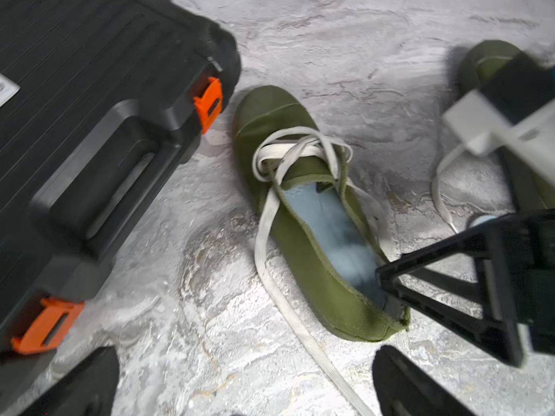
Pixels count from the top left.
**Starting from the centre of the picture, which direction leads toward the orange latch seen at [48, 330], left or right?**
Left

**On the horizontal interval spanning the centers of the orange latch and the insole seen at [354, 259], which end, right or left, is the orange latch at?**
Left

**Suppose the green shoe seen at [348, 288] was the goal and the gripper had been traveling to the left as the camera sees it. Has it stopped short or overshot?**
Overshot

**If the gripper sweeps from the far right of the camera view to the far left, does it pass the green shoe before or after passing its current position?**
Before

